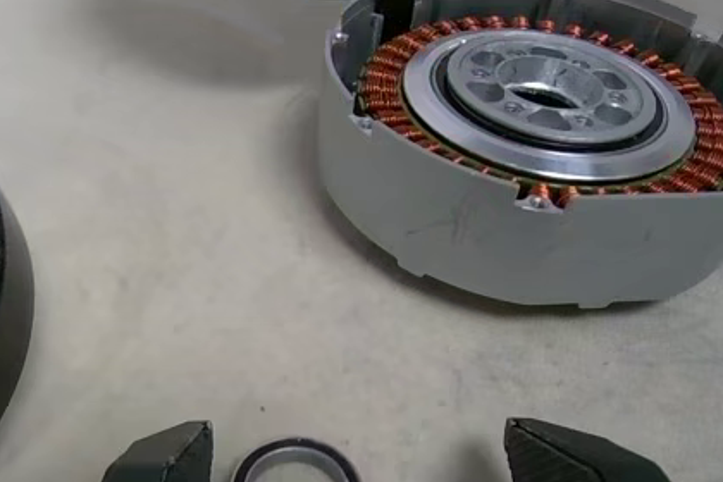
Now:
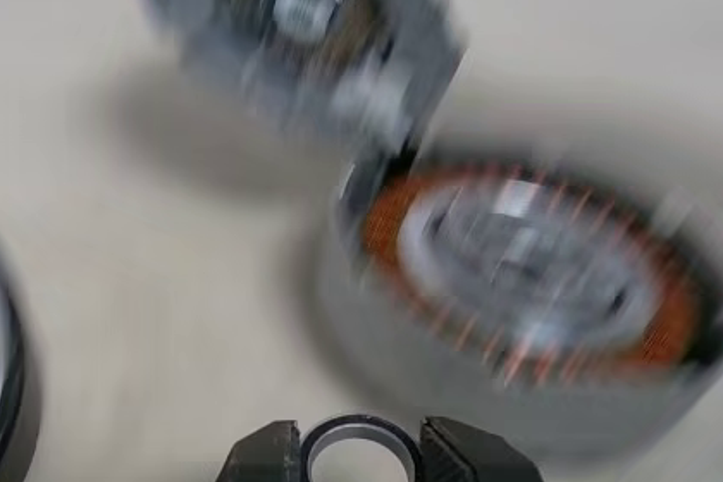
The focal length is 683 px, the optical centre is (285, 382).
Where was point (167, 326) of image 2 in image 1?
[163, 212]
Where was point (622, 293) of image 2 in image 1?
[659, 113]
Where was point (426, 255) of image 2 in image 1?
[437, 92]
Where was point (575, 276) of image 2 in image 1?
[604, 102]
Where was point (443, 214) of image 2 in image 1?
[451, 54]
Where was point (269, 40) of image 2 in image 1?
out of view
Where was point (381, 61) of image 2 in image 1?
out of view
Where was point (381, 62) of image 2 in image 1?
out of view
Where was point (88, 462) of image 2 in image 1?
[90, 352]
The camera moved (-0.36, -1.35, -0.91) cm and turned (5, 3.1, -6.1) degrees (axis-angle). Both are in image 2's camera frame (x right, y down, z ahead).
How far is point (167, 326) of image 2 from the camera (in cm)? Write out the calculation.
In image 1: (163, 212)
Lens distortion: small
With the camera's turn undone = (163, 212) rotated by (-5, -3.1, 6.1) degrees = (143, 259)
Disparity in y = 259 - 326 = -67 px
Pixels from centre = 259 - 382 = -123 px
Depth = (focal length * move down - pixels from centre * move ahead) / disparity = (683 * (-1.35) - (-123) * (-0.91)) / (-67) = (-922.05 - 111.93) / (-67) = -1033.98 / (-67) = 15.4 cm
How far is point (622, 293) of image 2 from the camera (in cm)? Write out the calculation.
In image 1: (659, 113)
Lens distortion: small
With the camera's turn undone = (659, 113) rotated by (-5, -3.1, 6.1) degrees = (625, 223)
Disparity in y = 223 - 293 = -70 px
Pixels from centre = 223 - 382 = -159 px
Depth = (focal length * move down - pixels from centre * move ahead) / disparity = (683 * (-1.35) - (-159) * (-0.91)) / (-70) = (-922.05 - 144.69) / (-70) = -1066.74 / (-70) = 15.2 cm
